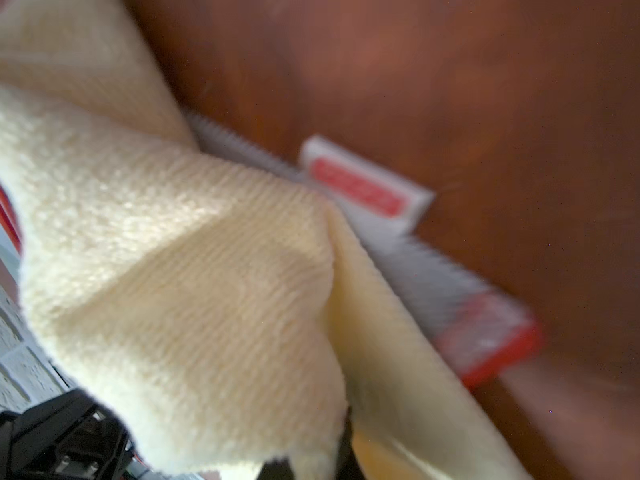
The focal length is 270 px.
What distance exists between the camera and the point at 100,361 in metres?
0.063

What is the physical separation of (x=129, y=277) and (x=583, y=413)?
11.8 cm

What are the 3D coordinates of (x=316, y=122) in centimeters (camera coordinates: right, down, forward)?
(-0.1, -2.8, 6.8)

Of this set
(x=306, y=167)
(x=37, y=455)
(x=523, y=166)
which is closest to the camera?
(x=523, y=166)

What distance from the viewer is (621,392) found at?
2.50 inches

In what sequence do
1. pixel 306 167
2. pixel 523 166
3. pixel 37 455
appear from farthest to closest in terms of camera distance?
pixel 37 455, pixel 306 167, pixel 523 166

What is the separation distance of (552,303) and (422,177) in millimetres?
39

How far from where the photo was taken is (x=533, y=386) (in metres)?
0.073

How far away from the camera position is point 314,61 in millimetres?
62

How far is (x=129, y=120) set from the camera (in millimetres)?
67

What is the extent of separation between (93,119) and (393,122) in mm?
67

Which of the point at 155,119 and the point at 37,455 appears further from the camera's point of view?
the point at 37,455

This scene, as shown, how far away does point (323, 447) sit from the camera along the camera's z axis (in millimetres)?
66

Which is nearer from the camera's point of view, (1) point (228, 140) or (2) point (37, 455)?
(1) point (228, 140)

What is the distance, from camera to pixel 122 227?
0.200 ft

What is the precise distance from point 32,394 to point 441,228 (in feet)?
2.882

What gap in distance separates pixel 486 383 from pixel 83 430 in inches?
10.55

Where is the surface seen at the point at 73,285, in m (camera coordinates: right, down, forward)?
(-0.059, 0.010, 0.064)

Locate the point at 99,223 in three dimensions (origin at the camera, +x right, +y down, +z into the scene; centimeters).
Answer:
(-5.0, -0.3, 6.0)

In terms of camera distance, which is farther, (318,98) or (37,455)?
(37,455)

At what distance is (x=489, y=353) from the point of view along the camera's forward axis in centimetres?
7.5

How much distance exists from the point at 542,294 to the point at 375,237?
0.129 ft

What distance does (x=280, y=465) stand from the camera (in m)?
0.062
